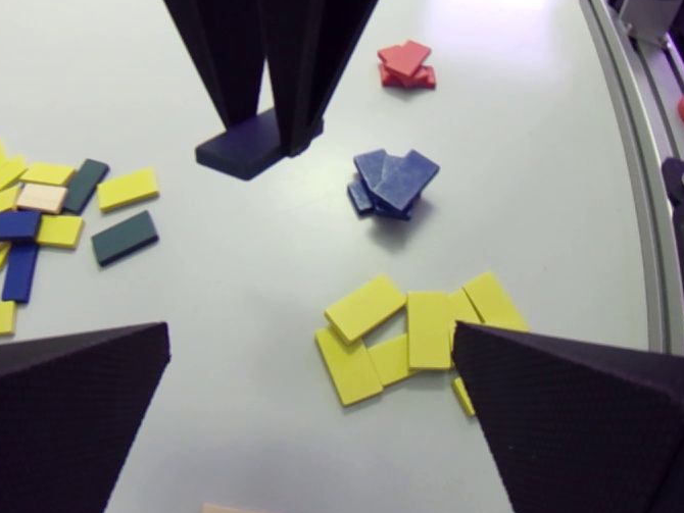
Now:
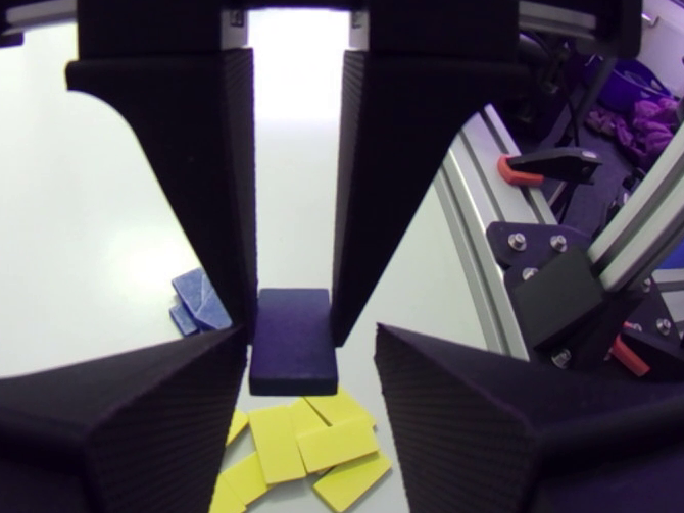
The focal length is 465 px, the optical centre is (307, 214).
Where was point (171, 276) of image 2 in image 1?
[353, 155]
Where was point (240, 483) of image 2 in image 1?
[383, 363]
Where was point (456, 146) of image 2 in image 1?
[640, 81]
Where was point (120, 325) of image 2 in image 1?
[296, 194]
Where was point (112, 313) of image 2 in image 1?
[289, 182]
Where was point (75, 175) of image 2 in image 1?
hidden
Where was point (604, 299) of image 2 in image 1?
out of view
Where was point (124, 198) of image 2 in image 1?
hidden
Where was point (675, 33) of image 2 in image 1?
out of view
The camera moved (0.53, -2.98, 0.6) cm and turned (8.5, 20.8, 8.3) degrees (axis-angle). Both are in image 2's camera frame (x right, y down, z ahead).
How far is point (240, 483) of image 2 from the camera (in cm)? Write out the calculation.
Match in image 1: (383, 363)
Lens distortion: too large to triangulate
Depth ≈ 20.6 cm
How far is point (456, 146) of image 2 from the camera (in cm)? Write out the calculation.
Match in image 1: (640, 81)
Lens distortion: too large to triangulate
Depth ≈ 37.6 cm
